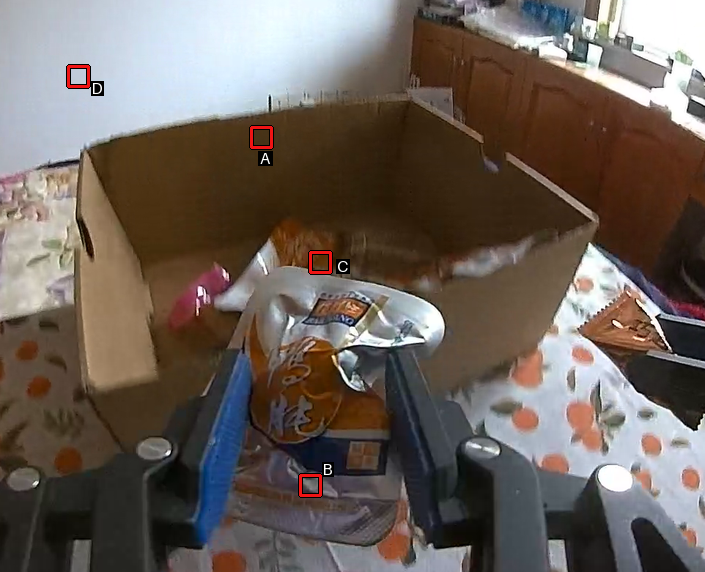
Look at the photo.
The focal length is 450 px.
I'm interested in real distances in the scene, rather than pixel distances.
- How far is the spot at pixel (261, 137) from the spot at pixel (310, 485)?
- Around 31.0 cm.
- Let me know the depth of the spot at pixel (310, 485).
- Around 11.2 cm.
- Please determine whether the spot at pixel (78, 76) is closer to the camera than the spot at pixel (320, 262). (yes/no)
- No.
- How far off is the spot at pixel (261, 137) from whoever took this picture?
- Around 35.7 cm.
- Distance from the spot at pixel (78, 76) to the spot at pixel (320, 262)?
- Around 172.8 cm.
